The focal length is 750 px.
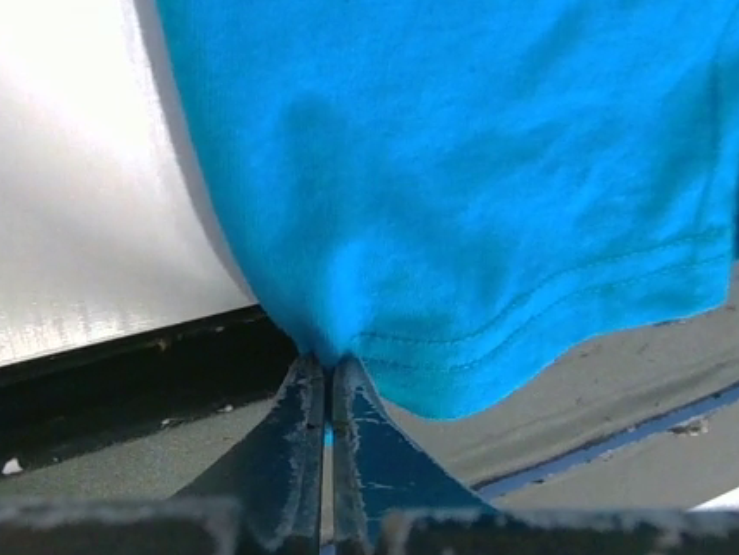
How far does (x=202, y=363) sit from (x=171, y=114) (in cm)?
5.1

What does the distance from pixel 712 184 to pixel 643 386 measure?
0.075m

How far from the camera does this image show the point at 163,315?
0.433ft

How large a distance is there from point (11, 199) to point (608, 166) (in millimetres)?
112

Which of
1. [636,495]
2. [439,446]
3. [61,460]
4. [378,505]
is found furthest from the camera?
[636,495]

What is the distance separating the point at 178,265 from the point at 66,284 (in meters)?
0.019

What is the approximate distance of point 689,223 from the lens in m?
0.169

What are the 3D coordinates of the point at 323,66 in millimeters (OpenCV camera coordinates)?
(-7, -33, 116)

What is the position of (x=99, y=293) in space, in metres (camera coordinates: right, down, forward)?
(-0.046, 0.003, 0.124)

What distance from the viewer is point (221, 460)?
0.094 m

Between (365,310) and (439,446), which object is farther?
(439,446)

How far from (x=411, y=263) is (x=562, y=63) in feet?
0.149

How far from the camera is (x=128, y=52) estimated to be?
10.5cm

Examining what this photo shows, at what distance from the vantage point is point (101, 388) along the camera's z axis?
5.35 inches

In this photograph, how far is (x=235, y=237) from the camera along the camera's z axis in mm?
124

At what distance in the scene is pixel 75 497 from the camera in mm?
144

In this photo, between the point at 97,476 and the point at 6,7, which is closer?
the point at 6,7

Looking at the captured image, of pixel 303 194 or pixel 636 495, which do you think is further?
pixel 636 495

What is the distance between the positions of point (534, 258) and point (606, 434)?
0.095 meters

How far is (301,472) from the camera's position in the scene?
89 mm

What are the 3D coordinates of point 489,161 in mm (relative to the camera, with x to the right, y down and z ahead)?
(22, -21, 140)

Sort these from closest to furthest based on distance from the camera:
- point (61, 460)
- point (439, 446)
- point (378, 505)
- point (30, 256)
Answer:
point (378, 505)
point (30, 256)
point (61, 460)
point (439, 446)

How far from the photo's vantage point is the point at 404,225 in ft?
0.446
